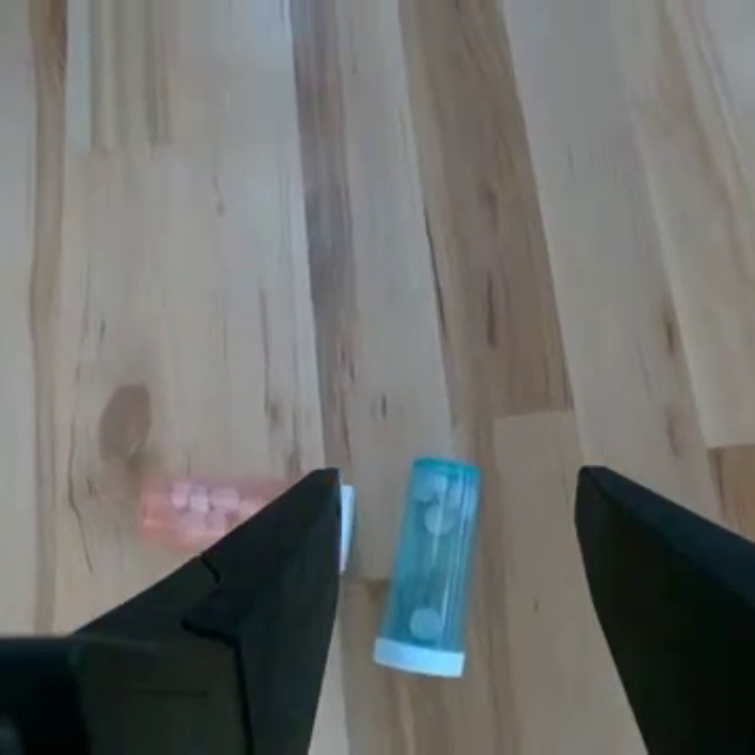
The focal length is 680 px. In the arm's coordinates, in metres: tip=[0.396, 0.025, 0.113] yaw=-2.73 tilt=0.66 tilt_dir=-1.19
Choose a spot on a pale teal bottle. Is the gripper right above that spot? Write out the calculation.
Pale teal bottle: pixel (422, 636)
Spot straight below the gripper: (430, 536)
Offset right in the picture ≈ -0.003 m
Offset up in the picture ≈ -0.028 m
Picture right, in the arm's axes = (cos(yaw), sin(yaw)) = (cos(-2.73), sin(-2.73)) = (-0.916, -0.400)
Picture up, in the arm's axes = (-sin(yaw), cos(yaw)) = (0.400, -0.916)
Move = offset right × picture right + offset up × picture up = -0.003 × (-0.916, -0.400) + (-0.028) × (0.400, -0.916) = (-0.008, 0.027) m
Target = tip + move = (0.396, 0.025) + (-0.008, 0.027) = (0.388, 0.052) m
Distance to move = √((-0.008)² + 0.027²) = 0.028 m
Lined up (within 0.02 m)? 0.028 ≥ 0.02, so no
